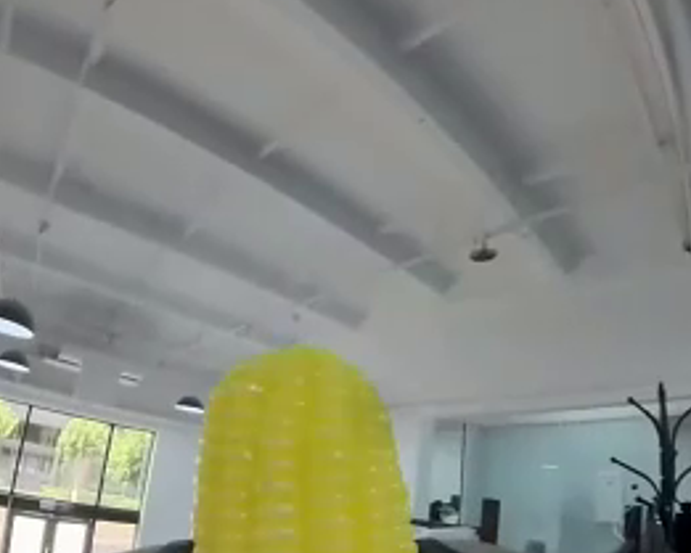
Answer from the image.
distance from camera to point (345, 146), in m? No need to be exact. It's 3.13 metres away.
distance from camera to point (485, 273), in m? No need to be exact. It's 4.38 metres away.
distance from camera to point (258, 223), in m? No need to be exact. It's 4.01 metres away.
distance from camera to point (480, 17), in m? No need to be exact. It's 2.05 metres away.
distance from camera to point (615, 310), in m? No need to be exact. It's 3.64 metres away.
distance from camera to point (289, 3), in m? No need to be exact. It's 1.87 metres away.
